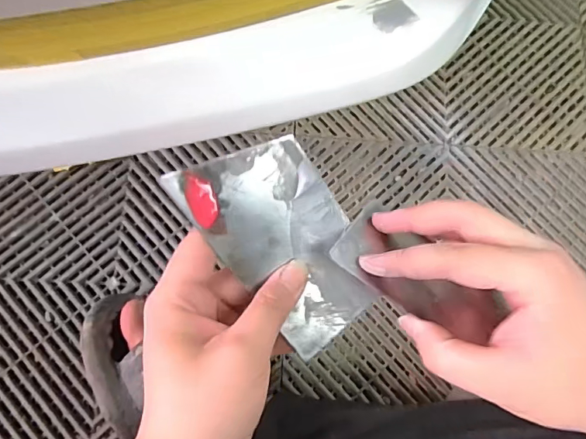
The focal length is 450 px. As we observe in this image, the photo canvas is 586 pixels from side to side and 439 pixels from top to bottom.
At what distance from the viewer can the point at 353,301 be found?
0.28 metres

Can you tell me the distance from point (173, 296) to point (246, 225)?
0.182ft

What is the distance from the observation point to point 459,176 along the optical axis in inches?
22.93

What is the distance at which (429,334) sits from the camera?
0.793ft

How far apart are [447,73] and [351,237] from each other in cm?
44.7

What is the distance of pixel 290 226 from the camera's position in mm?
266

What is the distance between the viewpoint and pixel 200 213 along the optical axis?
9.69 inches

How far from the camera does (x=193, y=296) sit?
25.1cm

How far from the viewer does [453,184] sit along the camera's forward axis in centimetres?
57.9

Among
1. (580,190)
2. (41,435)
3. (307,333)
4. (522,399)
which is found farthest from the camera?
(580,190)

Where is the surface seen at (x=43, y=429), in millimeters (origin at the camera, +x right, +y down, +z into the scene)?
(-269, 228, 496)

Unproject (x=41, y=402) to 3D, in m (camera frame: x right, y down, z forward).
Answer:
(-0.274, 0.202, 0.503)

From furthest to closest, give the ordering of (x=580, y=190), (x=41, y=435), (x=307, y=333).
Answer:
1. (x=580, y=190)
2. (x=41, y=435)
3. (x=307, y=333)

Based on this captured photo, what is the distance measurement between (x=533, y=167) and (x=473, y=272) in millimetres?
434

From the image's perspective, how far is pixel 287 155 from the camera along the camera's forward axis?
25.8 cm

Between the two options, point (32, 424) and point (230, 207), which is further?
point (32, 424)

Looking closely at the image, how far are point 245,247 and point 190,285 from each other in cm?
3.7

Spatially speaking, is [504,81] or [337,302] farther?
[504,81]

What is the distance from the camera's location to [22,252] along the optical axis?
540 millimetres

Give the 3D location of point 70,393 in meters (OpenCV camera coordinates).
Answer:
(-0.247, 0.195, 0.511)

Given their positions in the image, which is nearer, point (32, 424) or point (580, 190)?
point (32, 424)

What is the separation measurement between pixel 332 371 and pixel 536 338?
1.126ft

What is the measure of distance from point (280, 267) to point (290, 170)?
0.186 feet
